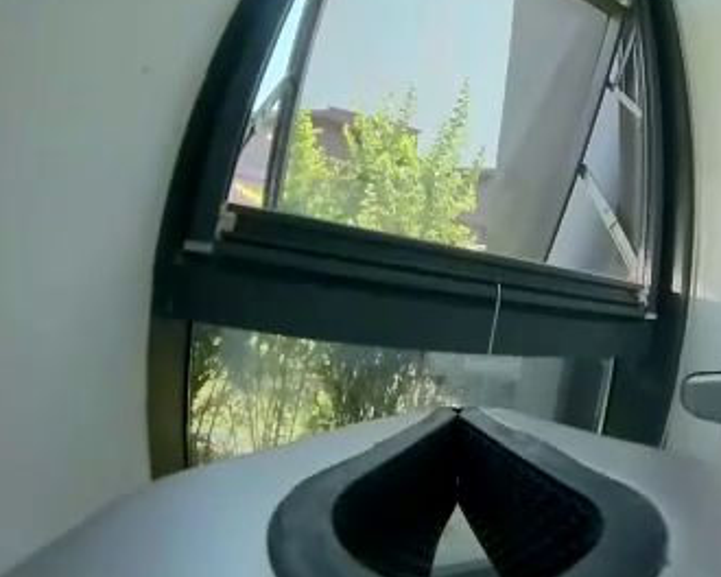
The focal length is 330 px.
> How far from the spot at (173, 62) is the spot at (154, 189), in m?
Looks like 0.113 m.
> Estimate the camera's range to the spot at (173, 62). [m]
About 0.248 m from the camera.
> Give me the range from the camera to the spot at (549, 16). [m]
Estimated at 0.502 m.
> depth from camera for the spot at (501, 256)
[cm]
About 40.9 cm.
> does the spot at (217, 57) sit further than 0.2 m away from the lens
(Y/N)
Y
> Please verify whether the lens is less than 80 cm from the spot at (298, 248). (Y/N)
Y
